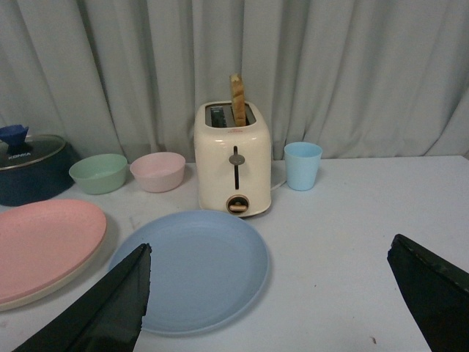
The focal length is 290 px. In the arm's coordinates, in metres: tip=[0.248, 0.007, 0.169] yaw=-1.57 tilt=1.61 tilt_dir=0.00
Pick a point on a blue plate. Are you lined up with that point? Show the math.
Blue plate: pixel (194, 268)
Spot straight below the gripper: below the picture
Error right in the picture ≈ -0.076 m
Error up in the picture ≈ 0.242 m
Picture right, in the arm's axes = (cos(yaw), sin(yaw)) = (cos(-1.57), sin(-1.57)) = (0.001, -1.000)
Picture up, in the arm's axes = (-sin(yaw), cos(yaw)) = (1.000, 0.001)
Move = error right · picture right + error up · picture up = -0.076 · (0.001, -1.000) + 0.242 · (1.000, 0.001) = (0.242, 0.076) m
New position = tip + move = (0.248, 0.007) + (0.242, 0.076) = (0.490, 0.083) m
Length of the move = √(0.242² + 0.076²) = 0.254 m
Lined up (within 0.02 m)? 0.254 ≥ 0.02, so no
